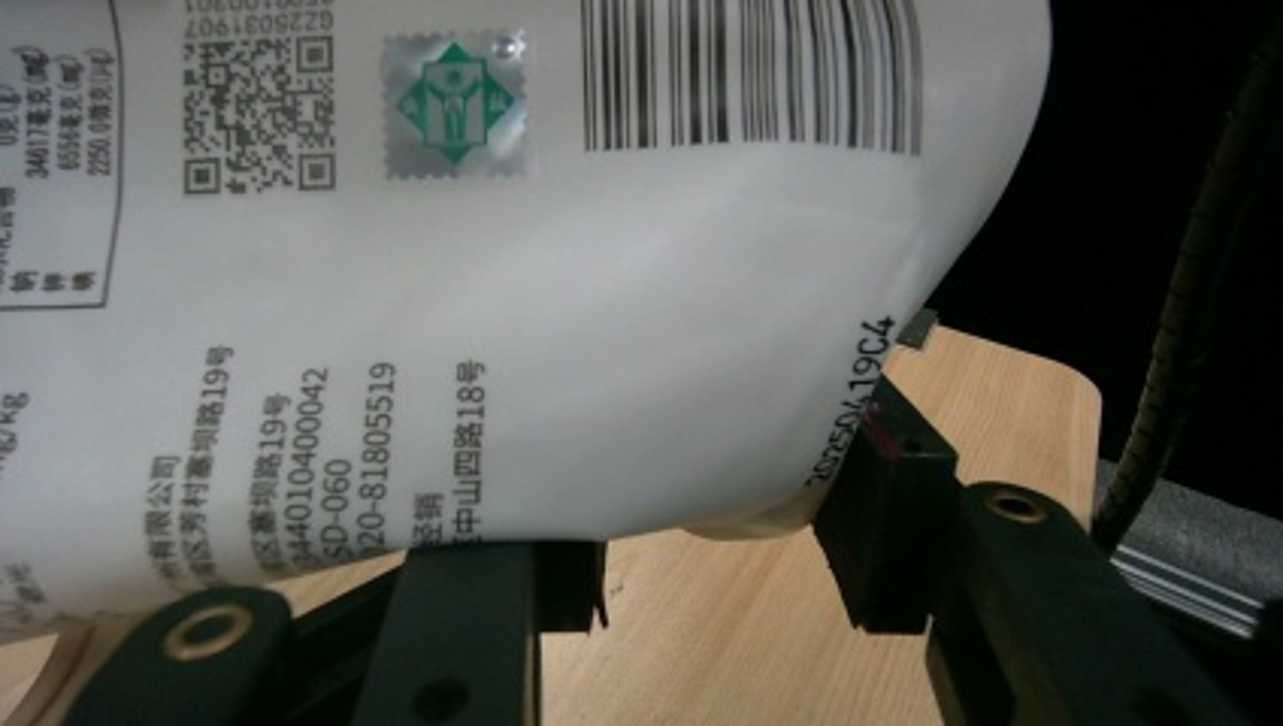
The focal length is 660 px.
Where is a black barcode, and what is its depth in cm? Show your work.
Location: (709, 71)
Edge pixels: (585, 77), (921, 77)
Size in pixels = 921 - 585 = 336 px
Physical size ~ 3.2 cm
Depth = focal length * physical size / size in pixels = 660 * 3.2 / 336 = 6.3 cm
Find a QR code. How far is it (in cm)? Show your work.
Location: (255, 83)
Edge pixels: (260, 40), (260, 192)
Size in pixels = 192 - 40 = 152 px
Physical size ~ 1.4 cm
Depth = focal length * physical size / size in pixels = 660 * 1.4 / 152 = 6.1 cm
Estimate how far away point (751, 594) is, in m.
0.21
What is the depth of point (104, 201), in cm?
6.1
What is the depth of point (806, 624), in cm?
20.5
